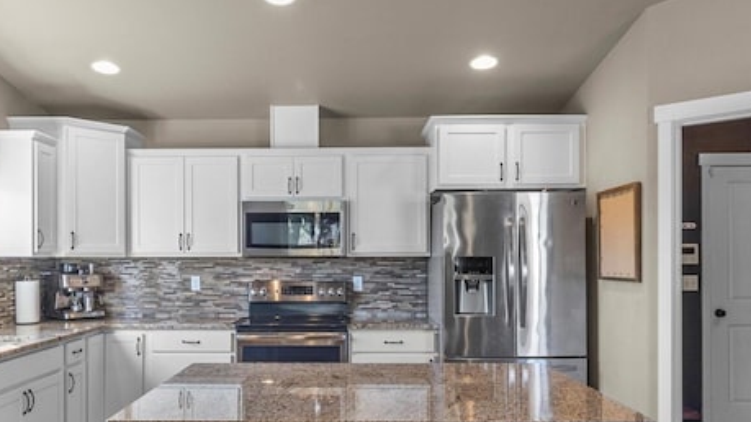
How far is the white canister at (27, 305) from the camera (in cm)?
392.8
